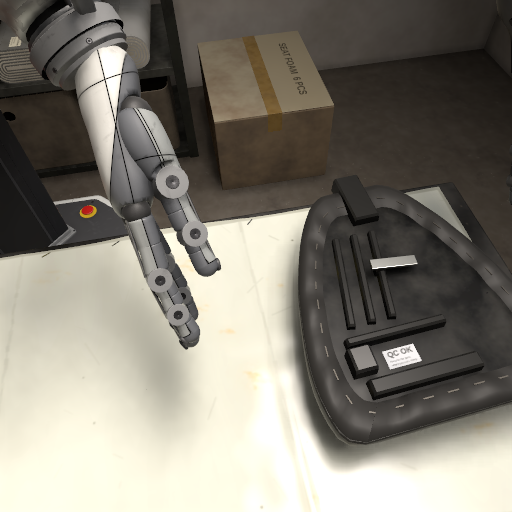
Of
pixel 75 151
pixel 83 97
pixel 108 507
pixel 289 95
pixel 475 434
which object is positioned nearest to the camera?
pixel 83 97

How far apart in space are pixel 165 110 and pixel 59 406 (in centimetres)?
135.4

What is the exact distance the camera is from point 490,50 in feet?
7.042

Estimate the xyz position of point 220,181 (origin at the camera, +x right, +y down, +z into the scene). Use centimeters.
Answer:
(-13.6, -28.5, 168.8)

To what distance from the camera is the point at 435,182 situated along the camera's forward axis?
5.428 feet

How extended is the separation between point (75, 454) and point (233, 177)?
1299 millimetres

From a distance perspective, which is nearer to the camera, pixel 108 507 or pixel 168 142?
pixel 168 142

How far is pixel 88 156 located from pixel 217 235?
4.374ft

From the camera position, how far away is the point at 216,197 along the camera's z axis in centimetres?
163.9

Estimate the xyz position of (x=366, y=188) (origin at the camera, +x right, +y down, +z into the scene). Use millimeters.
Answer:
(127, -77, 505)

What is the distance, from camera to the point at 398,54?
213.0cm

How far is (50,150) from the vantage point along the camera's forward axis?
1639 millimetres

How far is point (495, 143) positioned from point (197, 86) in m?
1.317

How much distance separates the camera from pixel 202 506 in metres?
0.377

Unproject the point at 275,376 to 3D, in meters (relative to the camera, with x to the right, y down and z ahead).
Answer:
(0.020, 0.121, 0.443)

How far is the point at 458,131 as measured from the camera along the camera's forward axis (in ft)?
5.985

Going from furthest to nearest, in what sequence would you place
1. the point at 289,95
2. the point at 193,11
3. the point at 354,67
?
the point at 354,67 > the point at 193,11 > the point at 289,95

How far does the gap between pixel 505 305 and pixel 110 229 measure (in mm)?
1038

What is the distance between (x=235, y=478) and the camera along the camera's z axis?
39.0cm

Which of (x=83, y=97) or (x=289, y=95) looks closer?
(x=83, y=97)

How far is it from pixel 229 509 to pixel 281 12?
1.949m

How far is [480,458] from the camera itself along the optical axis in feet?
1.293

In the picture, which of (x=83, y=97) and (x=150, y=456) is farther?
(x=150, y=456)
